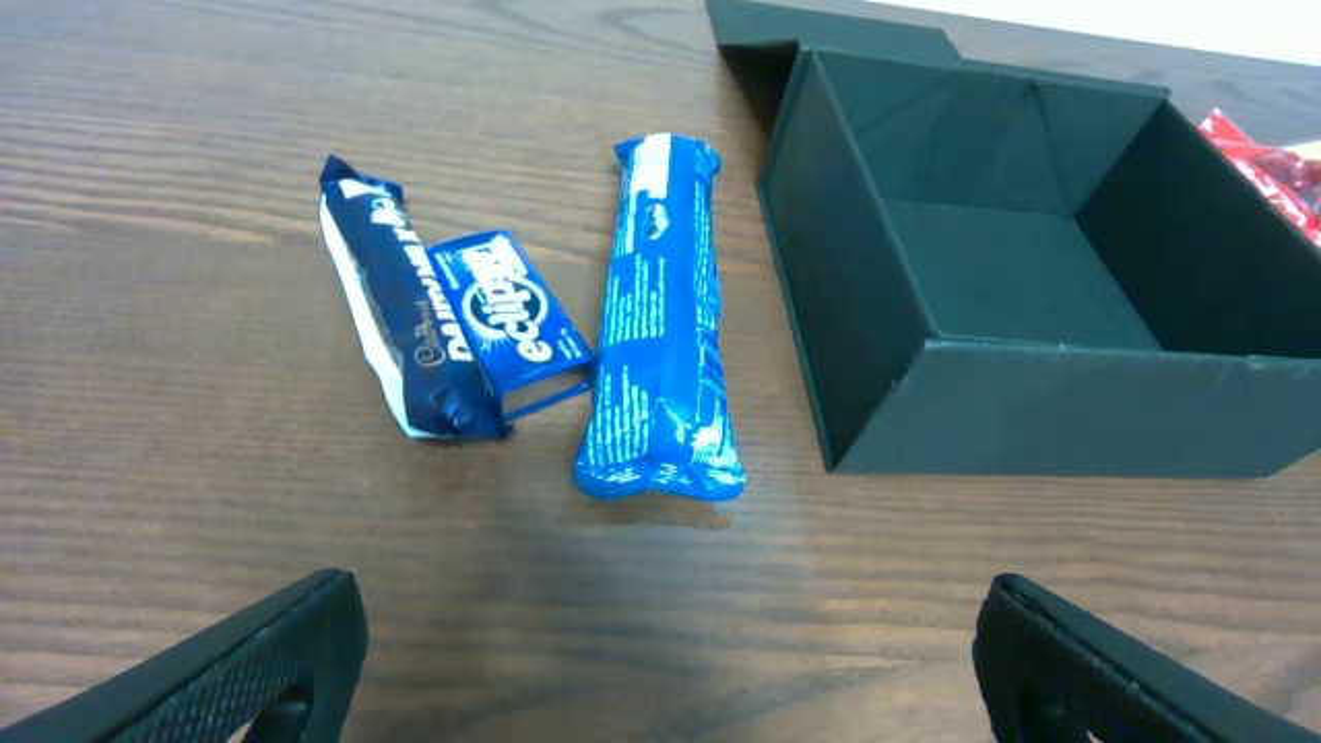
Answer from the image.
Query: Can you tell whether the blue Eclipse pack located at (533, 353) is broader than 20 millimeters? Answer yes or no.
Result: Yes.
Query: what's the real distance the blue packet located at (657, 442) to the blue Eclipse pack located at (533, 353)
Result: 58 millimeters or so.
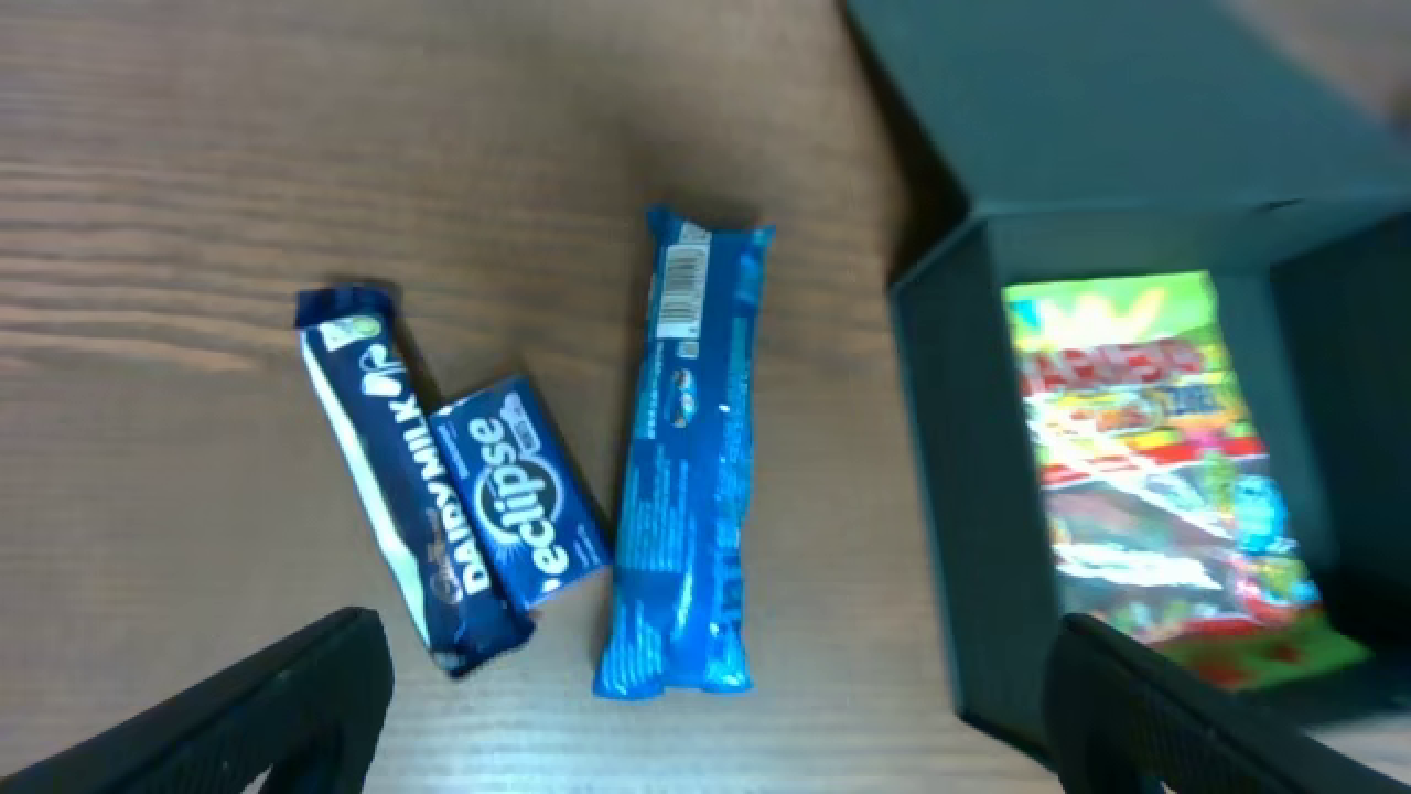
Query: what's the real distance the blue Eclipse pack located at (525, 499) to the blue packet located at (677, 583)
Result: 62 millimeters or so.
